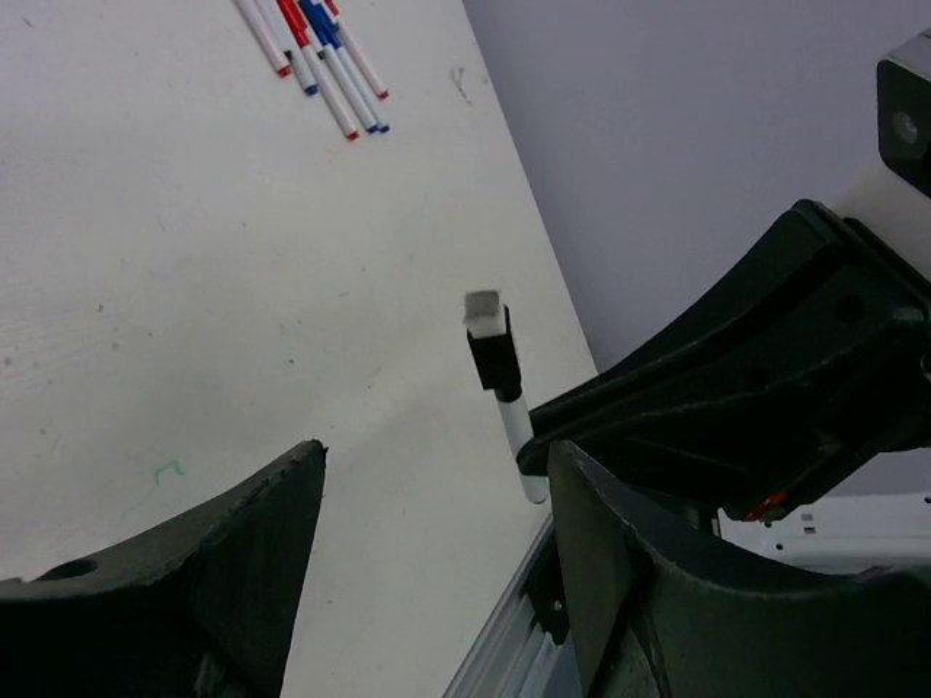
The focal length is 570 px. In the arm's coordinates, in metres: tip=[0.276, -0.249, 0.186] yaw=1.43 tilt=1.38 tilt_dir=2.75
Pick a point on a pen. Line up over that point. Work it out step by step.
Pen: at (264, 29)
Spot straight below the gripper: (126, 509)
Offset right in the picture ≈ 0.010 m
Offset up in the picture ≈ 0.319 m
Picture right, in the arm's axes = (cos(yaw), sin(yaw)) = (cos(1.43), sin(1.43)) = (0.140, 0.990)
Picture up, in the arm's axes = (-sin(yaw), cos(yaw)) = (-0.990, 0.140)
Move = offset right * picture right + offset up * picture up = 0.010 * (0.140, 0.990) + 0.319 * (-0.990, 0.140) = (-0.314, 0.055) m
Target = tip + move = (0.276, -0.249) + (-0.314, 0.055) = (-0.038, -0.194) m
Distance to move = sqrt((-0.314)^2 + 0.055^2) = 0.319 m
Lined up before moving (within 0.02 m)? 0.319 >= 0.02, so no
